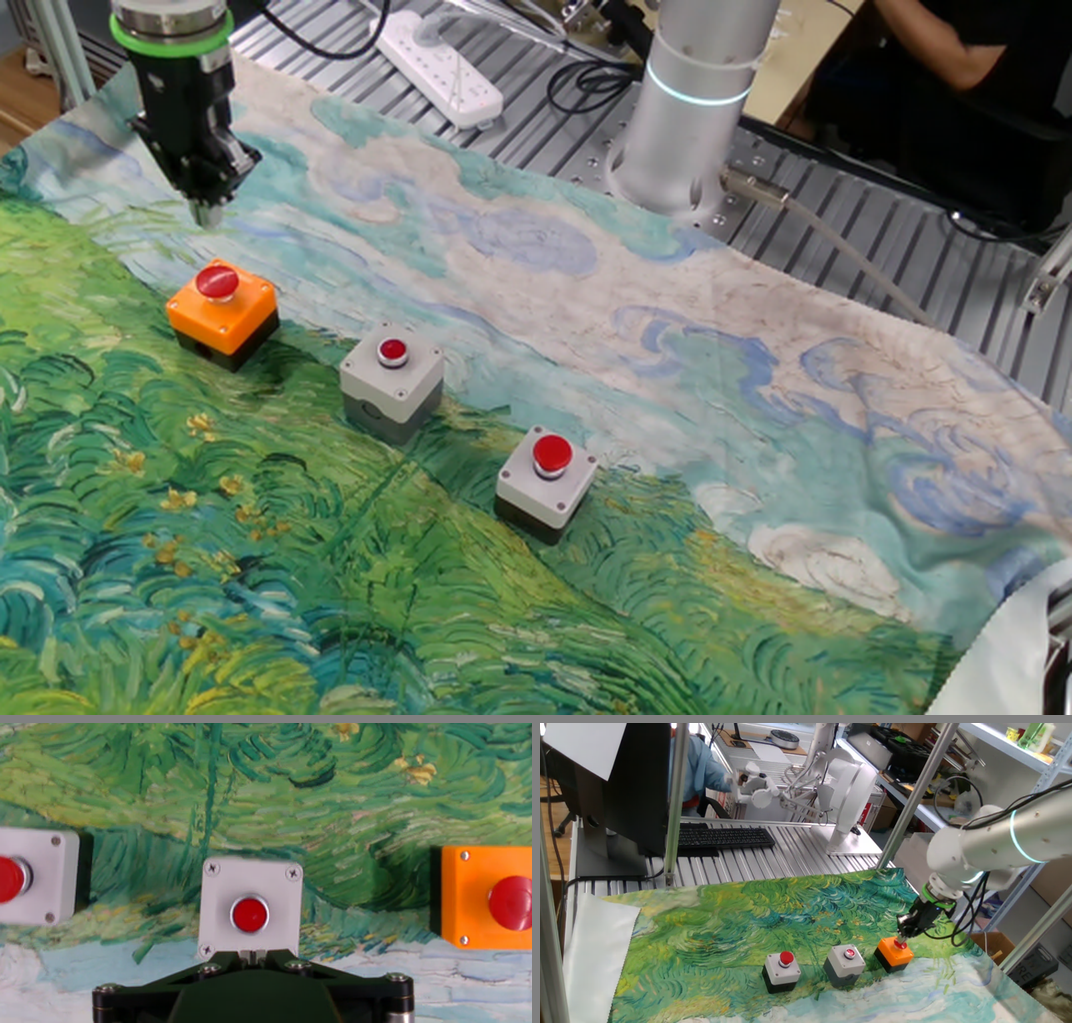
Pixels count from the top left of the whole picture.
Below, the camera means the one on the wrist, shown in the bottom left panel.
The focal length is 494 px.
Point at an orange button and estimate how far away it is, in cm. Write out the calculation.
Location: (496, 896)
Edge pixels: (496, 846), (496, 948)
Span in pixels = 948 - 846 = 102 px
Physical span: about 7.8 cm
Distance from the camera = focal length * physical span / span in pixels = 494 * 7.8 / 102 = 37.8 cm
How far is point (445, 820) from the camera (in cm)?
44.2
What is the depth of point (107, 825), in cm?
44.7
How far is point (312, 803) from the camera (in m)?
0.45
